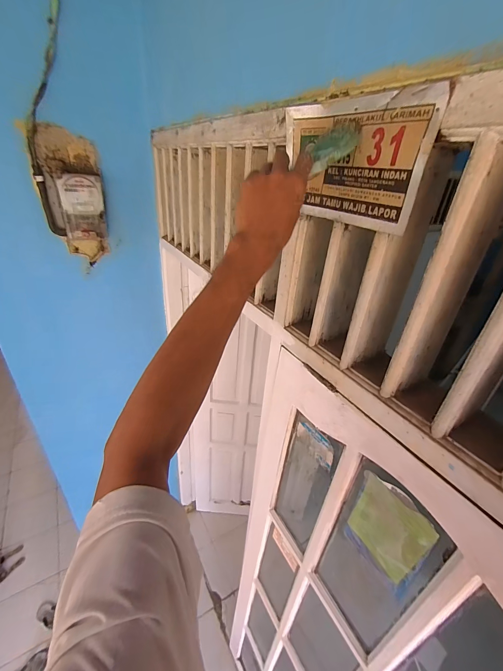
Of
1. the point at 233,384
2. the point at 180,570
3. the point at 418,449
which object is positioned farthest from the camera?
the point at 233,384

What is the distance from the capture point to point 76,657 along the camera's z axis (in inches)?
6.20

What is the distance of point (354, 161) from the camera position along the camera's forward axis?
37.0 centimetres

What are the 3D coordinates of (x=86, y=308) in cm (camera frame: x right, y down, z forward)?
(-72.0, -11.6, 126.2)

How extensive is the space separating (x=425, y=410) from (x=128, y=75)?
47.47 inches

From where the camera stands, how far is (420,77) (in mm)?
294

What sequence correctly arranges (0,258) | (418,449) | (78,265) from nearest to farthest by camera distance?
(418,449) < (0,258) < (78,265)

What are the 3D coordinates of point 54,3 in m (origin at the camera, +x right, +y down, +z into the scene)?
(-0.518, -0.872, 0.762)

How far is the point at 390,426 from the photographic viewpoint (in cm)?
40.5

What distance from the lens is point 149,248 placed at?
4.095ft

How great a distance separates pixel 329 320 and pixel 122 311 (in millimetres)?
1145

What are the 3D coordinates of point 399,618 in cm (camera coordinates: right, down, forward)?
(23.9, 45.9, 47.0)

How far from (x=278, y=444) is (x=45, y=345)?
3.531 feet

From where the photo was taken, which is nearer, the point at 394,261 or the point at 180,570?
the point at 180,570

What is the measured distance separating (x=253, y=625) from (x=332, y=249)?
144.9 centimetres

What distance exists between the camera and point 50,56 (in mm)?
809

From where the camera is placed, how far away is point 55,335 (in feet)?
4.01

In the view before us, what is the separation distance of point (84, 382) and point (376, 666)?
4.483ft

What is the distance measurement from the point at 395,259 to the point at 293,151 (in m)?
0.23

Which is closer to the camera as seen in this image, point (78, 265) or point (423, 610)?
point (423, 610)

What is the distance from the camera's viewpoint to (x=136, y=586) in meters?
0.18

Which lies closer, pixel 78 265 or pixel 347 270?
pixel 347 270

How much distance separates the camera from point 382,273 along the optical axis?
1.278 ft
